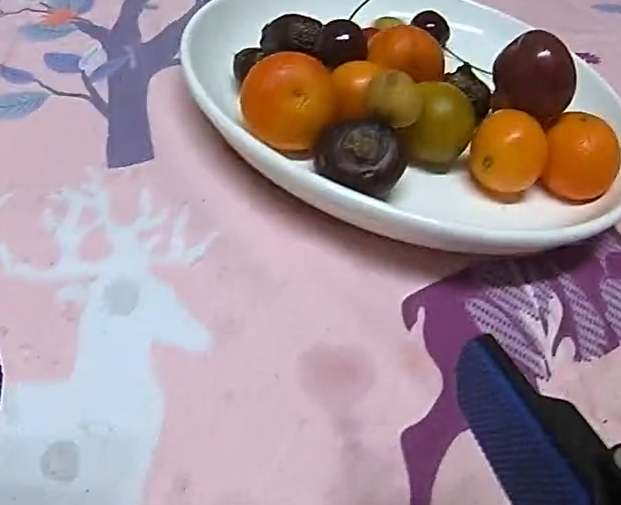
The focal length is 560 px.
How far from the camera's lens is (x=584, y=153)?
24.2cm

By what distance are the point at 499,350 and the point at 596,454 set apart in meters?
0.04

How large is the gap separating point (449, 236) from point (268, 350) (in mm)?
74

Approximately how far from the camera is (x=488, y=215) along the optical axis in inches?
9.76

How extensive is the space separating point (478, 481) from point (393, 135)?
0.455 feet

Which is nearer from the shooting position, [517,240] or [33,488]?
[33,488]

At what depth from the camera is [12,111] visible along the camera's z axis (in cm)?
26.1

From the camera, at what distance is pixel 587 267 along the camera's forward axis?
240 mm

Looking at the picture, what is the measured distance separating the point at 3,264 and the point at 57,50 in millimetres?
177

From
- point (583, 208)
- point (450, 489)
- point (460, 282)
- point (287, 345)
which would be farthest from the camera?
point (583, 208)

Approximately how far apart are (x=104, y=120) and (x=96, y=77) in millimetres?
45

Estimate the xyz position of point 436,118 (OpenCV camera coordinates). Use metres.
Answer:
(0.058, -0.058, 0.242)

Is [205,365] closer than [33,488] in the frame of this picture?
No

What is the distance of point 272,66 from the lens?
0.755 feet

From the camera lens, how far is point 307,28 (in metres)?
0.28

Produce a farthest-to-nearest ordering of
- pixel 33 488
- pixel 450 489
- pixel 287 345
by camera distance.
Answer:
pixel 287 345 → pixel 450 489 → pixel 33 488

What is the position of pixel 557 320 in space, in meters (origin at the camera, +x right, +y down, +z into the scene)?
(0.104, 0.030, 0.219)

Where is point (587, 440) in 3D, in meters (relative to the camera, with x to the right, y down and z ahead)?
(0.045, 0.031, 0.080)

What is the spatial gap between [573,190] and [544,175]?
0.054ft

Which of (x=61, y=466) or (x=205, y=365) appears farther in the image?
(x=205, y=365)

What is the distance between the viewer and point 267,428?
174 mm

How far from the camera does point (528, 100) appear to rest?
0.792 ft

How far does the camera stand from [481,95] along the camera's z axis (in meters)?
0.28
